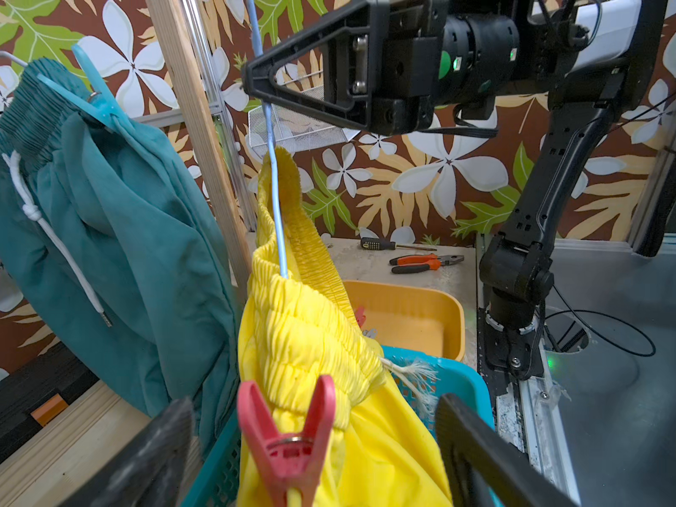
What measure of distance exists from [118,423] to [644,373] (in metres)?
0.766

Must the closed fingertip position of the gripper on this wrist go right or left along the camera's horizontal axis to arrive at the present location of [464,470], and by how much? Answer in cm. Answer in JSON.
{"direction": "right", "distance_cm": 4.3}

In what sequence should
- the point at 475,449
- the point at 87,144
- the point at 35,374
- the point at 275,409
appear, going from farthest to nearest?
the point at 35,374, the point at 87,144, the point at 275,409, the point at 475,449

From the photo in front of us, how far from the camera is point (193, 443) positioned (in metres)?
0.348

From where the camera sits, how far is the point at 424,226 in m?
0.812

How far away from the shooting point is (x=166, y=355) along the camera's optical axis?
0.246 metres

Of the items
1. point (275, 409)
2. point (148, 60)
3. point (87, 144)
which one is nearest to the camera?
point (275, 409)

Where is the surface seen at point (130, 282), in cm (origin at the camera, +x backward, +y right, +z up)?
(-25.8, -19.9, -2.5)

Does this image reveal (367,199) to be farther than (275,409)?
Yes

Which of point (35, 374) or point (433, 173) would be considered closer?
point (35, 374)

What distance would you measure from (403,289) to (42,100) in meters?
0.504

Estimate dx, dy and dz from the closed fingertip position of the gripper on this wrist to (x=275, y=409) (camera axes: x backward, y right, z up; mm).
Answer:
(-30, -21, -16)

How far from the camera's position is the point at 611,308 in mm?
518

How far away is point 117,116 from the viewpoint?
0.605 ft

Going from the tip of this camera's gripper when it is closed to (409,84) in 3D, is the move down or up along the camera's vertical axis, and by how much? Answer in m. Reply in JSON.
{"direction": "up", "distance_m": 0.139}

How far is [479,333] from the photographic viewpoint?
0.496m

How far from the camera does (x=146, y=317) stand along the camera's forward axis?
275mm

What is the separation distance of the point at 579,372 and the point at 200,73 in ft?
3.414

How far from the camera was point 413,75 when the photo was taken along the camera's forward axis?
6.38 inches

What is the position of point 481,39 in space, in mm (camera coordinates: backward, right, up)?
(-200, 96, 136)

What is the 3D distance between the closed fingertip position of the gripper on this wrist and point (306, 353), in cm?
3.8

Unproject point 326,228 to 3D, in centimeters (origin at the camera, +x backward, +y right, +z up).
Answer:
(-94.0, -4.2, 7.8)

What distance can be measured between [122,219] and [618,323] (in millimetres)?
681

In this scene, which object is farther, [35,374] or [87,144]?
[35,374]

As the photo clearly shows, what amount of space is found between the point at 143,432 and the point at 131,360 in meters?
0.384

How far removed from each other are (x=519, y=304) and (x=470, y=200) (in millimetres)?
345

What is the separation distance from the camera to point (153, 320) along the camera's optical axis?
22.1cm
